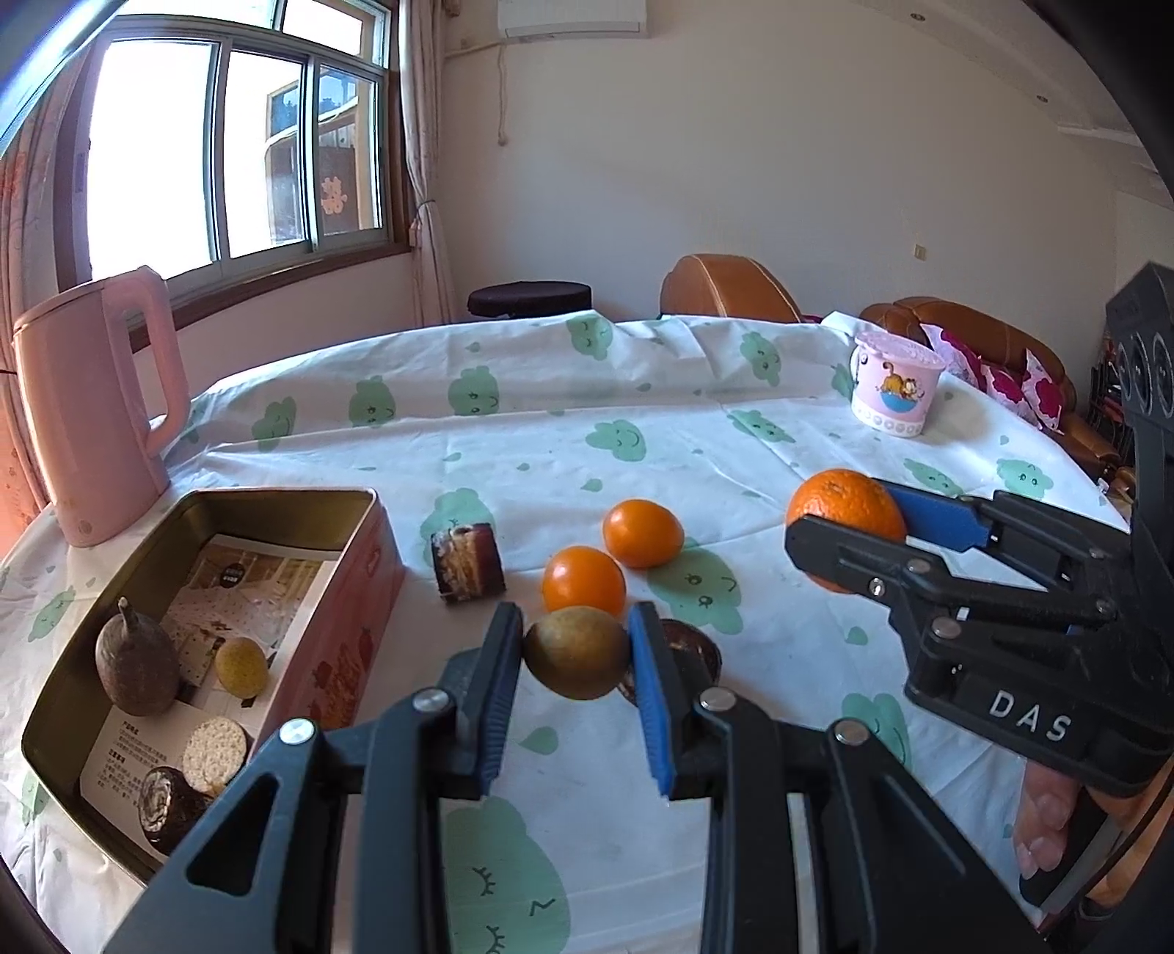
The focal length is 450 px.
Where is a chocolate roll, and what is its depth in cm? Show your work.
Location: (467, 561)
Opposite edges: (459, 525), (474, 598)
Size in the image = sqrt((474 - 459)^2 + (598 - 525)^2) = 75 px
Physical size ≈ 3.3 cm
Distance from the camera = focal length * physical size / size in the image = 450 * 3.3 / 75 = 19.8 cm
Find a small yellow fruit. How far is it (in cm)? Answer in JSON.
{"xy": [242, 671], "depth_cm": 13.8}
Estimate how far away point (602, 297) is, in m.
2.31
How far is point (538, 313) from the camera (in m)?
1.89
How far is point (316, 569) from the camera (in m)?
0.21
